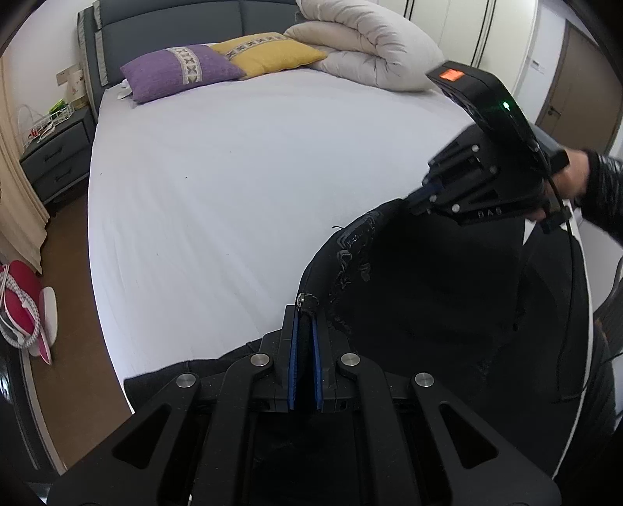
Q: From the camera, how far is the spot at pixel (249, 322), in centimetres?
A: Roughly 19.6 centimetres.
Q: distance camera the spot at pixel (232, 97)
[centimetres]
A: Roughly 52.5 centimetres.
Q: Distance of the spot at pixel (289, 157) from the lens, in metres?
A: Roughly 0.352 metres.
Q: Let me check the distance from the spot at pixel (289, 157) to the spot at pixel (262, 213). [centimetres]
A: Roughly 12.9 centimetres.
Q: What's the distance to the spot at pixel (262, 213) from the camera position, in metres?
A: Roughly 0.274 metres.
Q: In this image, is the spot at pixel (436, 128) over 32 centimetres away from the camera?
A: Yes.
